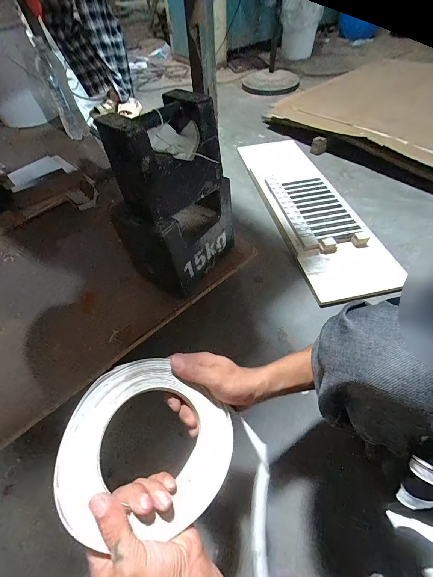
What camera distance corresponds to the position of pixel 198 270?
1.816ft

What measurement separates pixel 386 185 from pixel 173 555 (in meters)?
1.42

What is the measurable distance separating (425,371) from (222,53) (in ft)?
9.37

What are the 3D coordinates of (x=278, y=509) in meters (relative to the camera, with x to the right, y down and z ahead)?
(0.120, 0.431, 0.474)

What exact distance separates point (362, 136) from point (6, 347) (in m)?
1.62

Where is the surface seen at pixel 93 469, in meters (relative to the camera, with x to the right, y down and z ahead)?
(-0.120, 0.175, 0.237)

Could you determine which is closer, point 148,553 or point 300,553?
point 148,553

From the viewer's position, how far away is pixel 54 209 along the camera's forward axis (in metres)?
0.76

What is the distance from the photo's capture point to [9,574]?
42.9cm

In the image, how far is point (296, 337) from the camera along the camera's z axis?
67.5 cm

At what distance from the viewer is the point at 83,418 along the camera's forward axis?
0.26m

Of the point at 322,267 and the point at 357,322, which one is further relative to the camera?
the point at 322,267

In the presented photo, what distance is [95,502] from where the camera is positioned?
0.714 ft

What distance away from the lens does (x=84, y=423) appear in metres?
0.25

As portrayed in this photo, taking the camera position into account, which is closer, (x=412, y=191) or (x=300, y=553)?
(x=300, y=553)

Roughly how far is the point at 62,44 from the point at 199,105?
1.70 meters

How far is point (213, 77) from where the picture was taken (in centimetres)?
49.1

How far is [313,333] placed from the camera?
2.222 ft

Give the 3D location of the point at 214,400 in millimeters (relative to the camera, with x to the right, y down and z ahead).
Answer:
(-2, 145, 316)

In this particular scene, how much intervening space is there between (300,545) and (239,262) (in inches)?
22.91

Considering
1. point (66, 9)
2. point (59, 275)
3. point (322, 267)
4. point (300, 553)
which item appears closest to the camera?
point (300, 553)

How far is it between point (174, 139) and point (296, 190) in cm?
76.8

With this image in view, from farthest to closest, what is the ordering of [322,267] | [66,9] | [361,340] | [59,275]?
[66,9]
[322,267]
[59,275]
[361,340]
